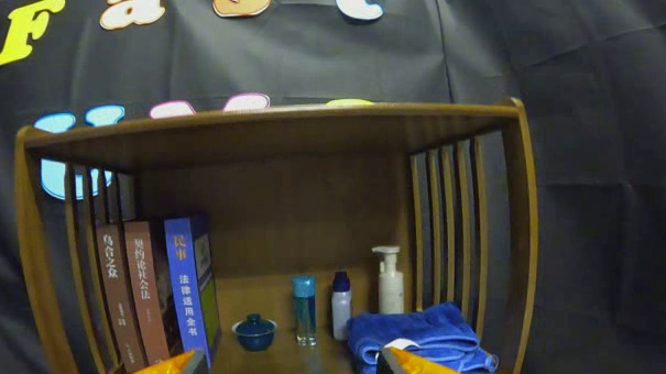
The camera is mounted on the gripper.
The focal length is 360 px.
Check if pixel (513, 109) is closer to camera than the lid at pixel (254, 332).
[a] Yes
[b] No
a
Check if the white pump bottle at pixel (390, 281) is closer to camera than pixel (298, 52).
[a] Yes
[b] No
a
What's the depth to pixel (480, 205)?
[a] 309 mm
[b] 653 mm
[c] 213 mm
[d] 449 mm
d
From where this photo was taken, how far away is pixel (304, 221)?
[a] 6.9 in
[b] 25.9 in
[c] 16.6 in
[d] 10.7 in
b
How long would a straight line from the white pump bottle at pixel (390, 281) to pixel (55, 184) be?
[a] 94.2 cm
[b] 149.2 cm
a
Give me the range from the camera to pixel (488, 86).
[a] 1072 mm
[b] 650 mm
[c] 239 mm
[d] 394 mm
a
